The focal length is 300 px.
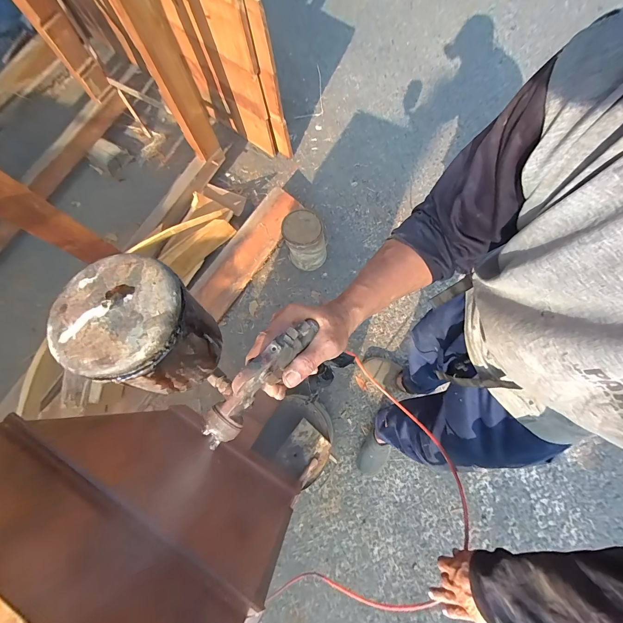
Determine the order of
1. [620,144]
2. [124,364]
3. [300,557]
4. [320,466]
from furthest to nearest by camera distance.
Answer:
[300,557] > [320,466] > [620,144] > [124,364]

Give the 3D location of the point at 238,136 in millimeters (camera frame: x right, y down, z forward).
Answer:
(-431, -1034, 1792)

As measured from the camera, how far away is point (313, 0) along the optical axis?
6.352ft

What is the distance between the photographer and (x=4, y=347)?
153.6cm

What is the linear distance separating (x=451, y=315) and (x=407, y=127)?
1.47 metres

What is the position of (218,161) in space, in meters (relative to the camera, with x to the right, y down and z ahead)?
(-0.479, -0.769, 1.556)

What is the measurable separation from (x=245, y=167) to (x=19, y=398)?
1.50 metres

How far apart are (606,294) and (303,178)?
162.4cm

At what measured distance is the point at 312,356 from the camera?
305 millimetres

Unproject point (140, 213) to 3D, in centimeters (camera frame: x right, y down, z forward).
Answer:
(-107.0, -61.2, 189.5)

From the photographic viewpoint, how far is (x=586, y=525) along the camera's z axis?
1200 mm

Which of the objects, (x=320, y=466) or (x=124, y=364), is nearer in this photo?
(x=124, y=364)

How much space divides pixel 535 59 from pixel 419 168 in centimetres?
109.5

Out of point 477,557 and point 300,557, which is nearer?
point 477,557

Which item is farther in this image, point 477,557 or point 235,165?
point 235,165

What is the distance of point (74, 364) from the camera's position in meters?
0.17

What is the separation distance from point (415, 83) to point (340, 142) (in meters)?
0.59

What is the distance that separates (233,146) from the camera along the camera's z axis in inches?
69.64

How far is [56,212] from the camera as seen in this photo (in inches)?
39.87

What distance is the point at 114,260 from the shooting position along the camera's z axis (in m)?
0.19

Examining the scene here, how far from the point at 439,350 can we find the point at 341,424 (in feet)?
2.16

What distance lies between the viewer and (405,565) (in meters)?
1.15

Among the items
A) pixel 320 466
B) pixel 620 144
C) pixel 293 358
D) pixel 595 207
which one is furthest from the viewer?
pixel 320 466
